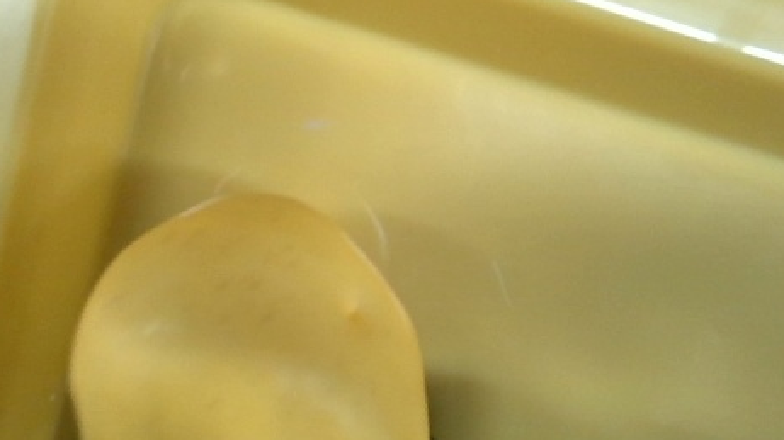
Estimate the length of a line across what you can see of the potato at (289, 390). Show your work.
Physical span ≈ 6.1 cm
Edge pixels: (70, 390), (426, 390)
Span in the image = 426 − 70 = 356 px
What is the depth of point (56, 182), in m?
0.150
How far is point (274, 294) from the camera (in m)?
0.111
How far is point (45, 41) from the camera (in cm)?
13.5
